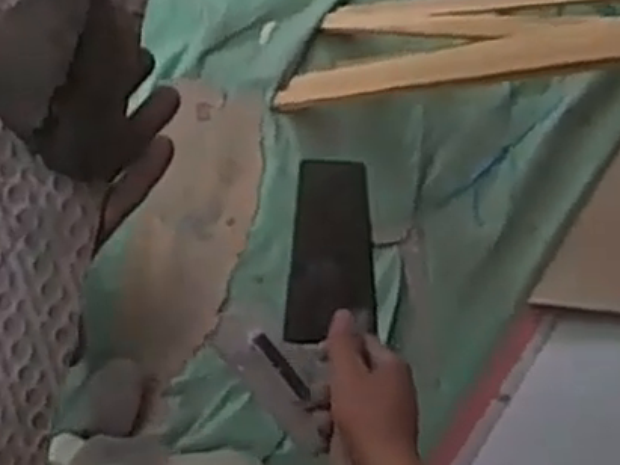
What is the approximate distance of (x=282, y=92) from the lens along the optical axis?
5.900ft

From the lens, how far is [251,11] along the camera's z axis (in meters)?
1.775

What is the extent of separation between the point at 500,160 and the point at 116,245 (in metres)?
0.747

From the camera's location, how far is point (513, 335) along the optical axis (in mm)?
1944

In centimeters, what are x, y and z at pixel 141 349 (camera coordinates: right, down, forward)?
(-30.5, 21.1, 173.1)

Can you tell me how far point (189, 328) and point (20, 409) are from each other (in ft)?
4.078

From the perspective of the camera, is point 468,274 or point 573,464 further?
point 468,274

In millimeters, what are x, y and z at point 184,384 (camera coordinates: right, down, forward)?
(-225, 273, 1732)

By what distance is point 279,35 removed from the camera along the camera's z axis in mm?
1794

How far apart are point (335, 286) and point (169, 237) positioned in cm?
85.9

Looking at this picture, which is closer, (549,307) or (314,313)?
(314,313)

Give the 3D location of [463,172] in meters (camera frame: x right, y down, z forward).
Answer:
(0.285, -0.110, 1.899)

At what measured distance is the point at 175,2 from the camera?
5.739 feet

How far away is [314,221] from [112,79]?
1.408 ft

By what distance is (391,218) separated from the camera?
185.8 cm

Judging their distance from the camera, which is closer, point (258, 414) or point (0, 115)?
point (0, 115)

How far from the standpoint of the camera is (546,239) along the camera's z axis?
6.501 ft

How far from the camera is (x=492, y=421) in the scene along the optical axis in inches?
74.94

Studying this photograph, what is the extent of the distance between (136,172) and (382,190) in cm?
132.5

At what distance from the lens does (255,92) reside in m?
1.785

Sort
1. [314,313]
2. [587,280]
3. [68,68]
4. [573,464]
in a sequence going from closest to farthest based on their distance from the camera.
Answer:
[68,68]
[314,313]
[573,464]
[587,280]

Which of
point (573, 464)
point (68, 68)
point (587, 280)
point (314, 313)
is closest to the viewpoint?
point (68, 68)

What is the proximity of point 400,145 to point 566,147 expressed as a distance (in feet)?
1.211
